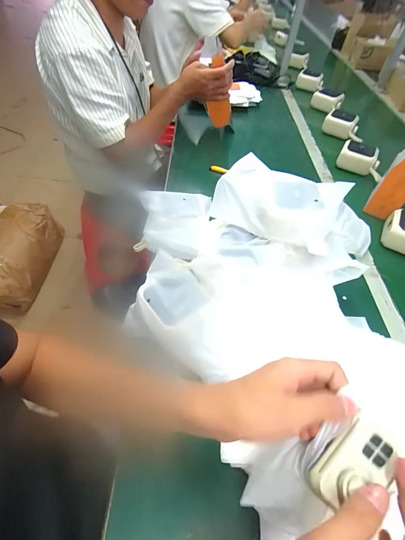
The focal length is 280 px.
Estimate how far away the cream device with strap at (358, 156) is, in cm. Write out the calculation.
Endpoints: (335, 162), (380, 178)
Actual size ≈ 12.9 cm
Apparent size = sqrt((380 - 335)^2 + (178 - 162)^2) = 48 px
Depth = focal length * actual size / apparent size = 280 * 12.9 / 48 = 75.2 cm
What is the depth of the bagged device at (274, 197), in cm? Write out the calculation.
Endpoints: (217, 182), (336, 219)
Actual size ≈ 19.7 cm
Apparent size = sqrt((336 - 217)^2 + (219 - 182)^2) = 125 px
Depth = focal length * actual size / apparent size = 280 * 19.7 / 125 = 44.1 cm
